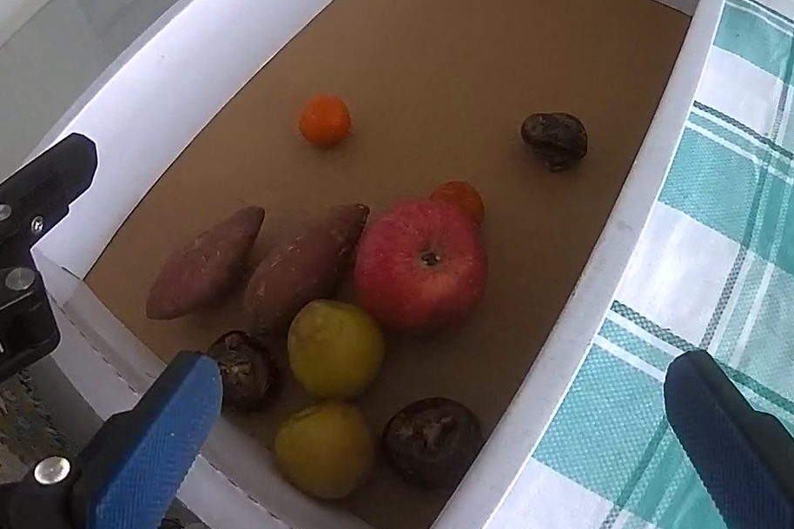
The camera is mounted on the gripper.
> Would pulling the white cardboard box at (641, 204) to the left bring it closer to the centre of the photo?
Yes
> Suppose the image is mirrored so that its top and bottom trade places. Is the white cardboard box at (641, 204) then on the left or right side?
Right
